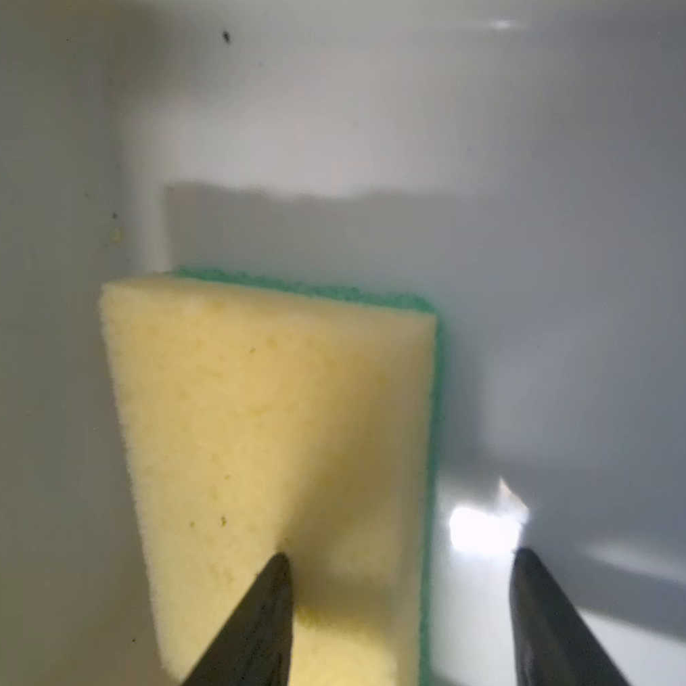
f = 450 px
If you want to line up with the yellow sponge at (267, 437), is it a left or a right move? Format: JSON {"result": "left"}
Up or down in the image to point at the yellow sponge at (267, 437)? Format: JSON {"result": "up"}
